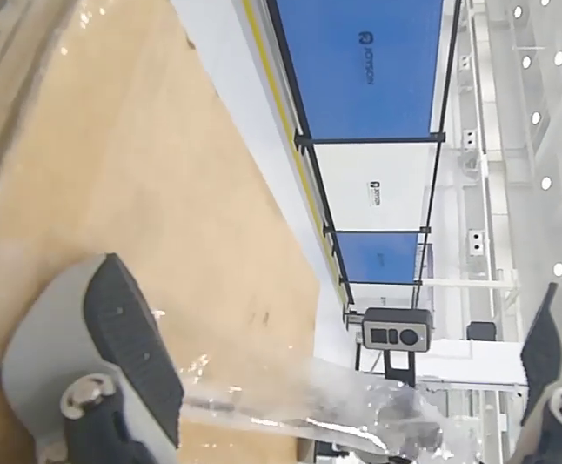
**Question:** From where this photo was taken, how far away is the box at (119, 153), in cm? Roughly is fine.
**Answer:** The box at (119, 153) sits about 13 centimetres away.

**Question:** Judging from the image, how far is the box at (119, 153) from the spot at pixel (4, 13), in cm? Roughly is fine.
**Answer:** Best guess: 4 centimetres.

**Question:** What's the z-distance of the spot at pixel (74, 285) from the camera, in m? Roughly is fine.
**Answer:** It's roughly 0.09 metres from the lens.

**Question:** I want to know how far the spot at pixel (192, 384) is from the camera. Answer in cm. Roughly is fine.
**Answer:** The camera is 14 centimetres from the spot at pixel (192, 384).

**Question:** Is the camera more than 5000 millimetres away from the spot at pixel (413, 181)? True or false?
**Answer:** False.

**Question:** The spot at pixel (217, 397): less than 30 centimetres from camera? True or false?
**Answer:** True.

